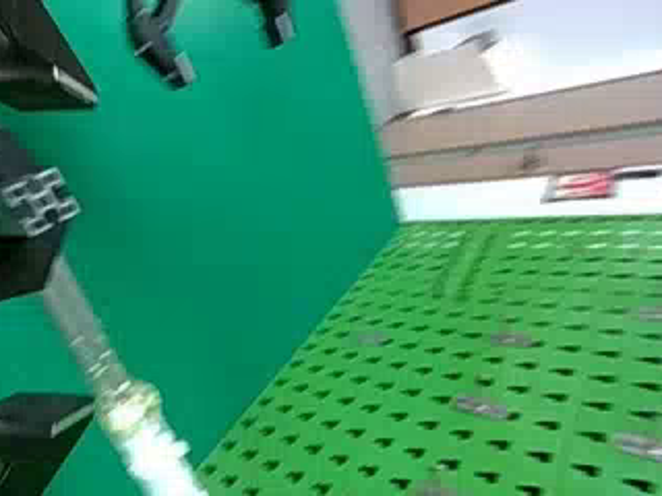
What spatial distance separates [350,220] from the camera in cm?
106.4

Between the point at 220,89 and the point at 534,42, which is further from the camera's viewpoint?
the point at 534,42

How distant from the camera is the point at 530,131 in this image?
6.398 ft

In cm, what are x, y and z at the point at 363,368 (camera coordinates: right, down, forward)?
(5.6, 21.8, 80.9)

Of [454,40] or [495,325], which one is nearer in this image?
[495,325]

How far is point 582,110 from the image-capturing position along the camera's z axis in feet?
5.99

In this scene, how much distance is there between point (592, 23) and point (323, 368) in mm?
2624

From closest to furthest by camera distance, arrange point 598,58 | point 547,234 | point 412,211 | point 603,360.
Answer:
point 603,360 < point 547,234 < point 412,211 < point 598,58

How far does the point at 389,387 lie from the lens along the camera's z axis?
0.75 meters

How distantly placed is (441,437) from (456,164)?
145.7cm

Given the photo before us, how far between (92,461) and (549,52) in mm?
2990

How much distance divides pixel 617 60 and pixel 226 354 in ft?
7.59

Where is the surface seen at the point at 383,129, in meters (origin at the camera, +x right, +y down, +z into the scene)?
(0.293, -0.672, 2.554)

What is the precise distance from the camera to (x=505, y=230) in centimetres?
106.5

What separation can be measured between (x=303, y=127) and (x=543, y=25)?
2.36m

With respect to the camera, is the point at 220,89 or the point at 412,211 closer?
the point at 220,89

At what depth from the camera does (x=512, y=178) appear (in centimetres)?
162.6

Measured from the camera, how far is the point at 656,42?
7.807 ft

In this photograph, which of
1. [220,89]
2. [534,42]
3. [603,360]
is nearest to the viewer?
[603,360]

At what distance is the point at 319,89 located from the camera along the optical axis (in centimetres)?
96.7

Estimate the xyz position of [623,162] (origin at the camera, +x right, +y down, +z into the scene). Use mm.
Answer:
(937, -276, 1488)

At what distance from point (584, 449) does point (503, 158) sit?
1.42 metres

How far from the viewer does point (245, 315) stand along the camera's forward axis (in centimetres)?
80.4
